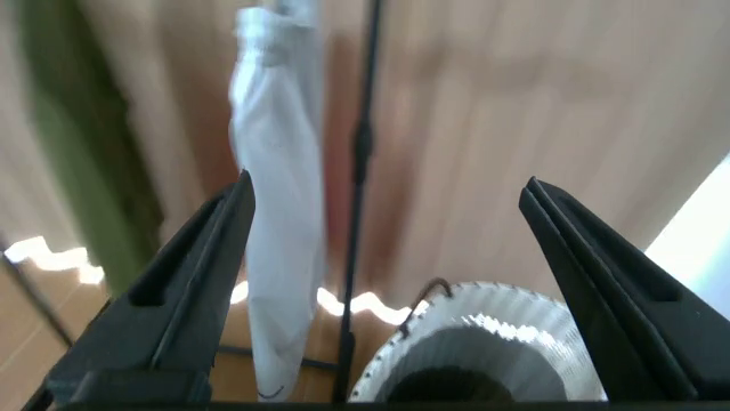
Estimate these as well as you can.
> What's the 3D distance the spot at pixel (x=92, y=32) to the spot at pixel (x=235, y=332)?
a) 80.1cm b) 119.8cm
a
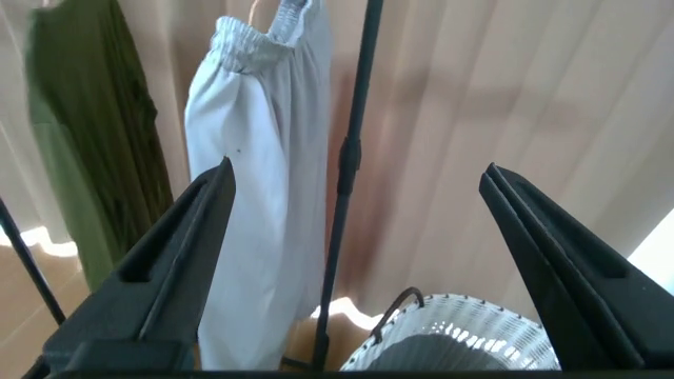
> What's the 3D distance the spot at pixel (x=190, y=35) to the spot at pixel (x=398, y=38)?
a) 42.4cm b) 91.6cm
a
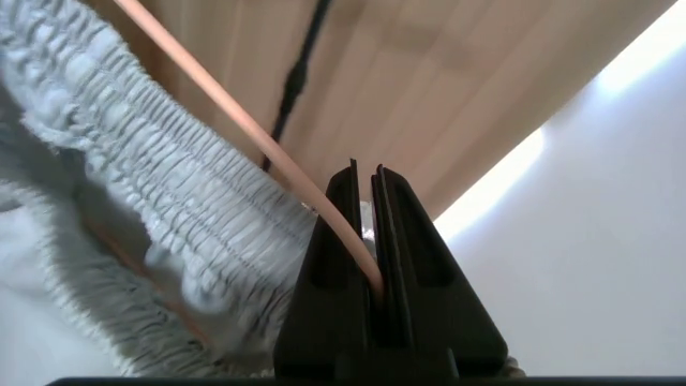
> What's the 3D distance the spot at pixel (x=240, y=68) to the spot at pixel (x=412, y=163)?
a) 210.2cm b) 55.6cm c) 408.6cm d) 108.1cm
b
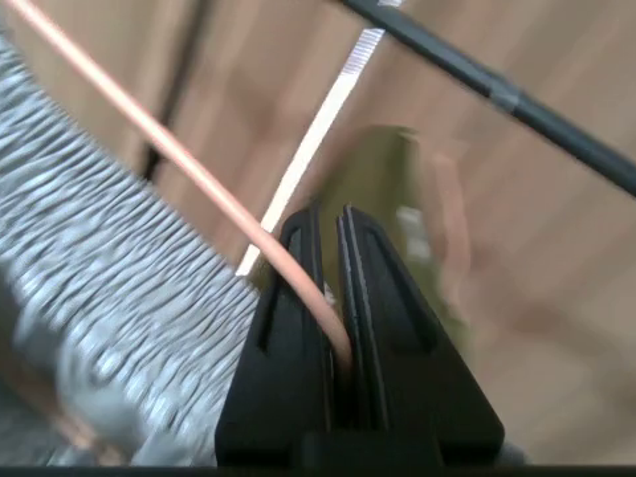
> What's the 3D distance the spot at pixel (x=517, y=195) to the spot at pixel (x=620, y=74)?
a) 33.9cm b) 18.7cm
b
